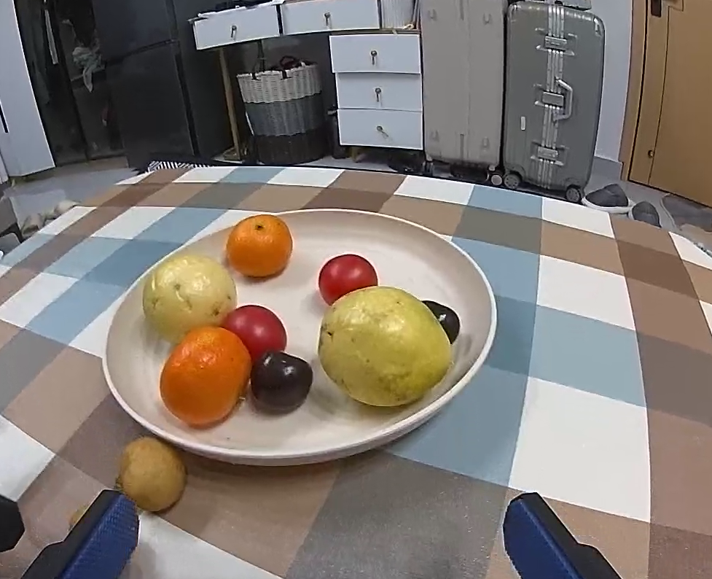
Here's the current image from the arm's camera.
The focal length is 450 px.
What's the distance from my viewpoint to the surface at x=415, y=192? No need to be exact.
Approximately 402 mm.
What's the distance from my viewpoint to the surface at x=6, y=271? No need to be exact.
Approximately 350 mm.
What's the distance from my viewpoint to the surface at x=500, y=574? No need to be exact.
Approximately 126 mm.
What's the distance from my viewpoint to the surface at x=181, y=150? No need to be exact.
Approximately 2282 mm.
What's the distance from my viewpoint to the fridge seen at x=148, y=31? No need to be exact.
Approximately 1895 mm.
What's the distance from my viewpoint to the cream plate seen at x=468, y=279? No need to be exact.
Approximately 239 mm.
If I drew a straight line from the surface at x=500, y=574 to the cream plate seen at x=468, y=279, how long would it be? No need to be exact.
Approximately 153 mm.
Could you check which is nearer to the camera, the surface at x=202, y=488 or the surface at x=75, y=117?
The surface at x=202, y=488.
